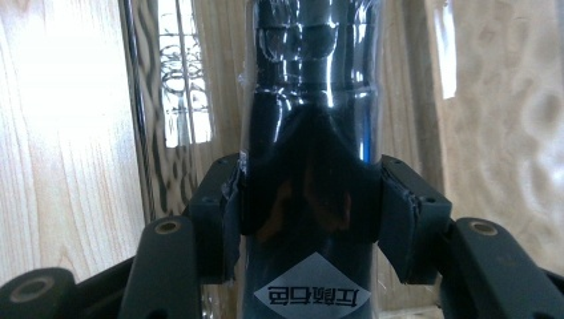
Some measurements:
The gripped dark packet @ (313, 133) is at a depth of 8 centimetres.
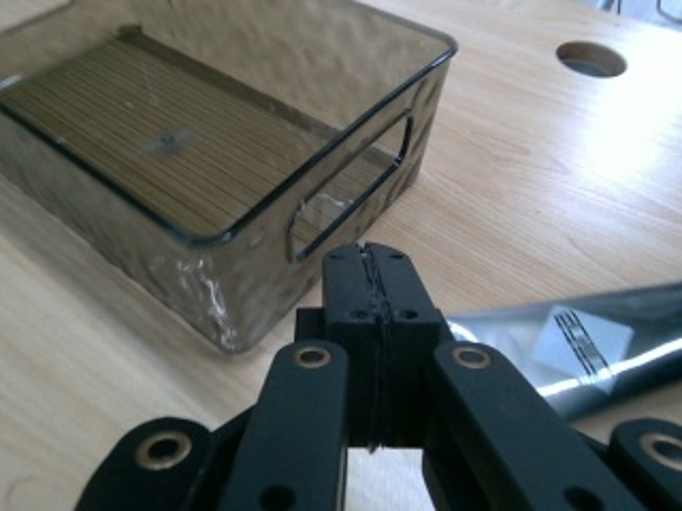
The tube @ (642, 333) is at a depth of 18 centimetres.
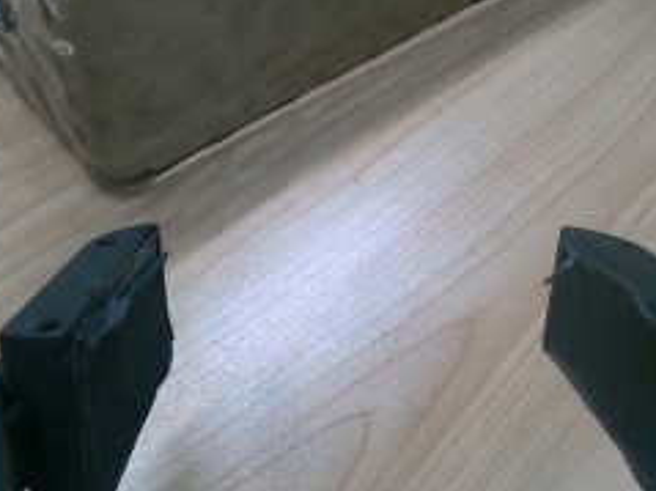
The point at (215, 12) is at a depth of 14 centimetres.
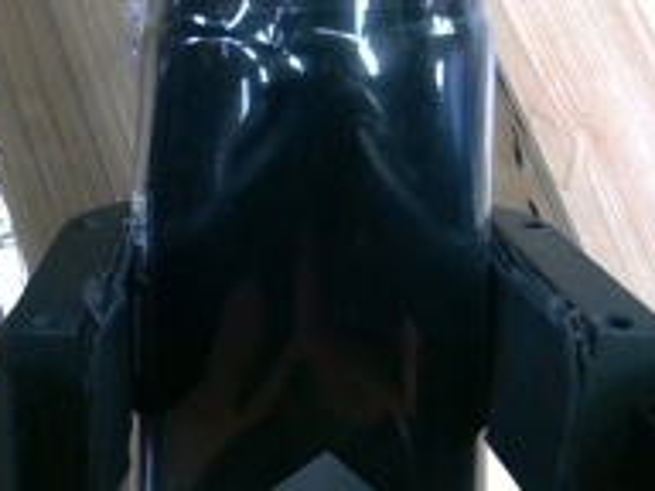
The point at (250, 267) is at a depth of 8 centimetres.
